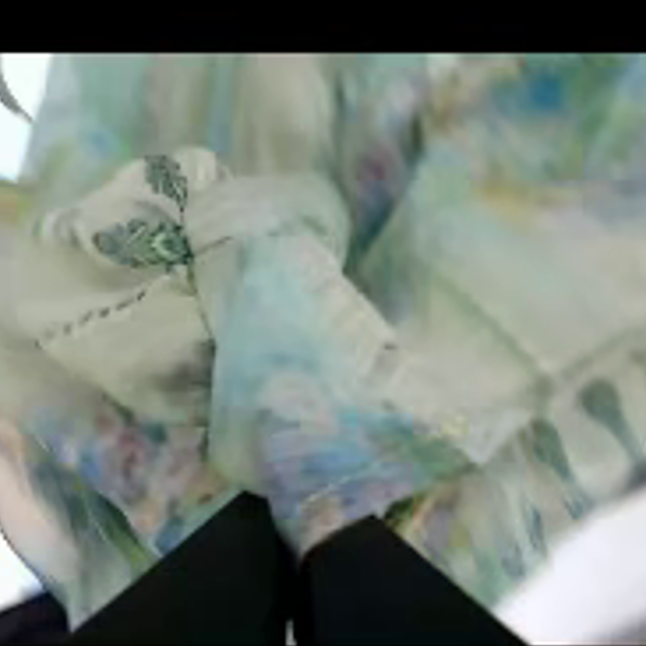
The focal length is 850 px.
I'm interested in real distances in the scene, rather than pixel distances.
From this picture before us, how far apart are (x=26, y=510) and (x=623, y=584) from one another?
0.892 feet

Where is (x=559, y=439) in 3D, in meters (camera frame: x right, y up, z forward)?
(0.100, -0.050, 0.364)

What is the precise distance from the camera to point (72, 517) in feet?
1.08

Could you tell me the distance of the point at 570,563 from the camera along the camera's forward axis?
39.3 cm

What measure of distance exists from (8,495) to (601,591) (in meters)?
0.27

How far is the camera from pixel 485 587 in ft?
1.23

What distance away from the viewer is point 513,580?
1.235 ft

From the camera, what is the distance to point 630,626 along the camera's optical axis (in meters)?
0.40

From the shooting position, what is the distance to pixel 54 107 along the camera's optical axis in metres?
0.32

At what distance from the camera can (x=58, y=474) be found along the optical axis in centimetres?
32.5

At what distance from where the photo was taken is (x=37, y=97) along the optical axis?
323 millimetres

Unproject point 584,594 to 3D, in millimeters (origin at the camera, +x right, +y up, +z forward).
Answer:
(121, -126, 396)

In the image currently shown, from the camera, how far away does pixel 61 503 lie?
327mm

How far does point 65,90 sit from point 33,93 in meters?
0.01

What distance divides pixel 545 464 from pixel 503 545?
0.133 ft

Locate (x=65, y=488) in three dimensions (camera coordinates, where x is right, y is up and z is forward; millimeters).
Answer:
(-101, -65, 326)

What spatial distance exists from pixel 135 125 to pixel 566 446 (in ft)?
0.72
